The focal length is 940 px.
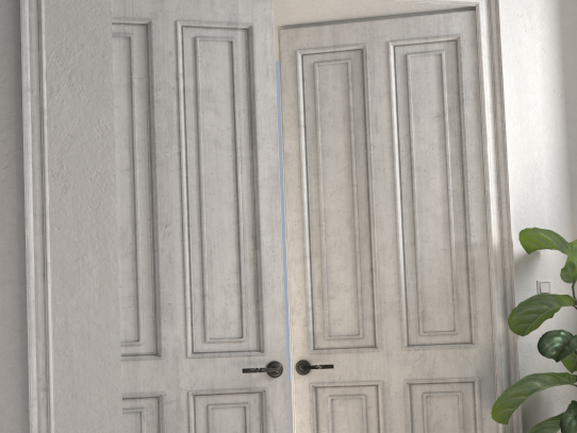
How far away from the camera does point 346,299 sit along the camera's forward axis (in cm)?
492

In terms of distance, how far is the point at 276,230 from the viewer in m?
4.59

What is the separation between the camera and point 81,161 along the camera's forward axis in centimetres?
441

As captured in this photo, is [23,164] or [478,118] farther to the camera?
[478,118]

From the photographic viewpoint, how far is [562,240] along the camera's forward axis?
455cm

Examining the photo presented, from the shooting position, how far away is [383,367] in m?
4.82

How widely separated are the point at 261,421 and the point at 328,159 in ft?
4.79

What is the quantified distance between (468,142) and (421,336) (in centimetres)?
103

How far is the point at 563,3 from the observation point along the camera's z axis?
5.11 metres

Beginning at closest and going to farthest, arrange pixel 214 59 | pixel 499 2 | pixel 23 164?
pixel 23 164
pixel 214 59
pixel 499 2

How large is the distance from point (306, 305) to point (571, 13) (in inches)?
82.4

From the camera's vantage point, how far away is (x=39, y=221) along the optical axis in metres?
4.31

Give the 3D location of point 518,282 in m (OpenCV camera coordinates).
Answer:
(1.18, 0.34, 4.81)

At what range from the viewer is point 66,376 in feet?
13.9

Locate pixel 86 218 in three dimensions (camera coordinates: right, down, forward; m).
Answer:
(-0.93, 0.01, 4.37)

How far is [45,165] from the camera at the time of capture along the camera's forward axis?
171 inches

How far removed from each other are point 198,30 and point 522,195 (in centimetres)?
183

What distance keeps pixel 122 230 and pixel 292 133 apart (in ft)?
3.74

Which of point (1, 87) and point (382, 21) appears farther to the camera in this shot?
point (382, 21)

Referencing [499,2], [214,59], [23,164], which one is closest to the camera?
[23,164]

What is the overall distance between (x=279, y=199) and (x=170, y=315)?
2.54 feet

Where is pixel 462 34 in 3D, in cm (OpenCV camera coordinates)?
(90, -94, 500)

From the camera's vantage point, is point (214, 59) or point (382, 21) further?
point (382, 21)
